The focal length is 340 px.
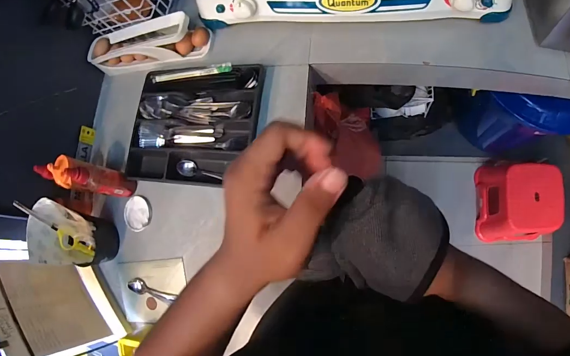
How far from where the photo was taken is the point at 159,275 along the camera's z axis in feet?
2.219

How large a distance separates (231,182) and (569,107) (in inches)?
39.18

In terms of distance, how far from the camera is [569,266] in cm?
97.7

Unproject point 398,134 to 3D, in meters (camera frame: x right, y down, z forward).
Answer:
(0.476, -0.185, 1.354)

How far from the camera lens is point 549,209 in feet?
3.220

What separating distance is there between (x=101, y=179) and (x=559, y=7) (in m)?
1.017

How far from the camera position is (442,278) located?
0.248 meters

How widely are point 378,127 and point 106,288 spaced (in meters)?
1.146

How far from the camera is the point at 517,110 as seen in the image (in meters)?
0.783

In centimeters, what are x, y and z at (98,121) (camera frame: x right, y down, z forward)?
(-51.5, -14.6, 80.0)

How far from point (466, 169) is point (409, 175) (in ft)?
0.927

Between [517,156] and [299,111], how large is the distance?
110.5 centimetres

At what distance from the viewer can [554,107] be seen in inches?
28.46

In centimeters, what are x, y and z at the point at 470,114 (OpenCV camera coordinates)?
(73.9, -26.0, 118.8)

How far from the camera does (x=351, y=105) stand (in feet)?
3.308

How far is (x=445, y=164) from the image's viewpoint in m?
1.427

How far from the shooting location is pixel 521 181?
1016 mm
